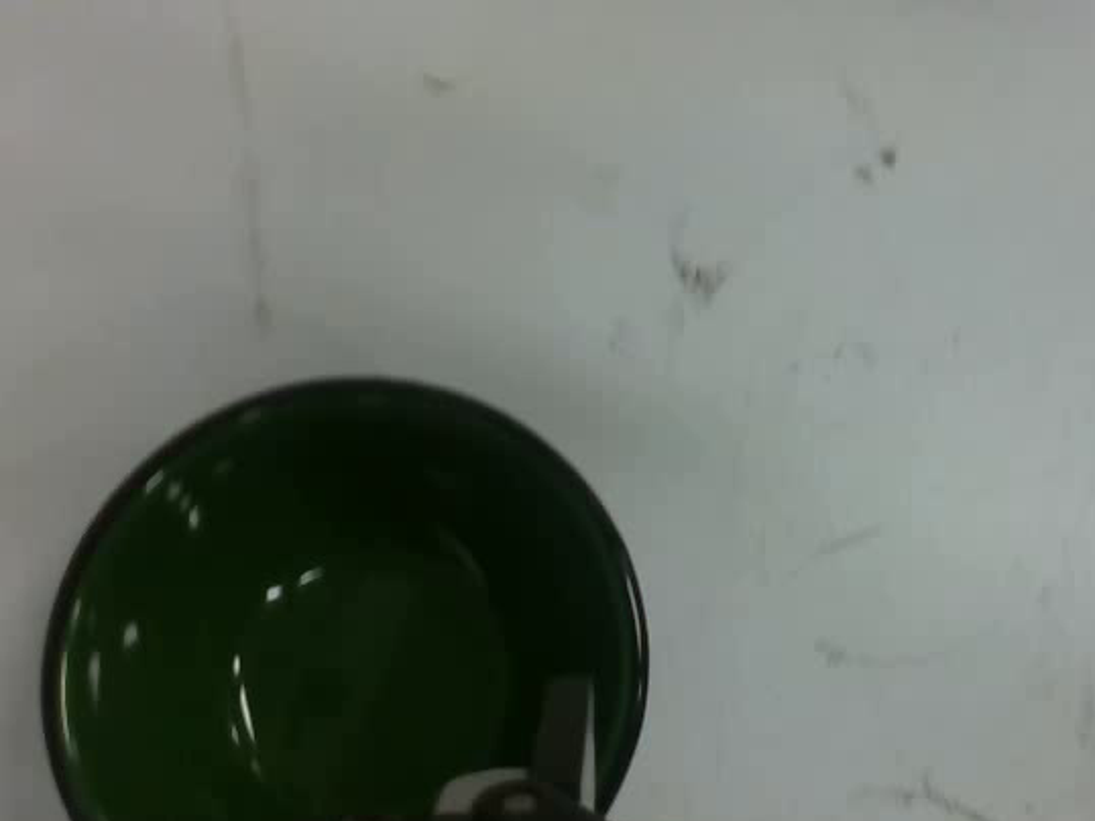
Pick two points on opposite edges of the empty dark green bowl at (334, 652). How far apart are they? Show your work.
Real span ≈ 15.9 cm
Opposite edges: (50, 759), (612, 526)
Span in pixels = √((612 - 50)² + (759 - 526)²) = 608 px
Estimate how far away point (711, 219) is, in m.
0.430
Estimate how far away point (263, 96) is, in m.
0.424
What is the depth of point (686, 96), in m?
0.441
